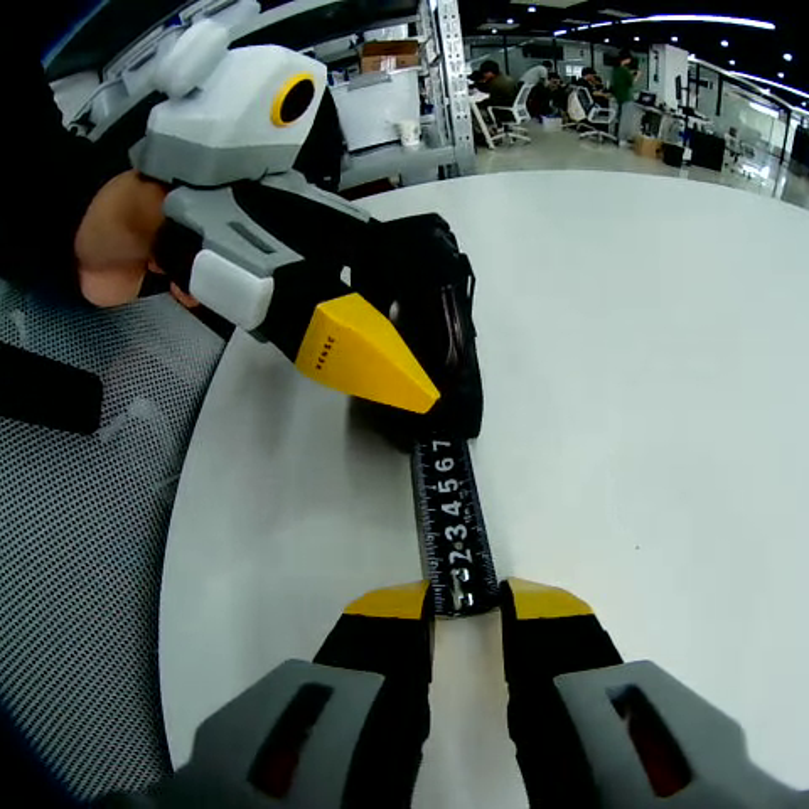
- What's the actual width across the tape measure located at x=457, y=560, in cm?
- around 2.2 centimetres
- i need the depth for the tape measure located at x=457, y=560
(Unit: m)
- around 0.116 metres
